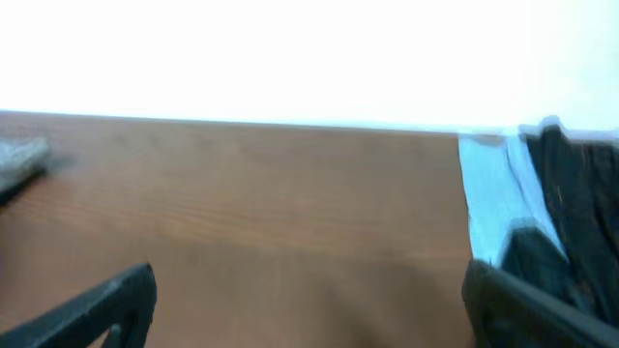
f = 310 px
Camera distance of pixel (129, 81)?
About 707 millimetres
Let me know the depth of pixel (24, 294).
About 368 millimetres
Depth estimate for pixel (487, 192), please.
About 477 millimetres
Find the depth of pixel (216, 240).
About 428 millimetres
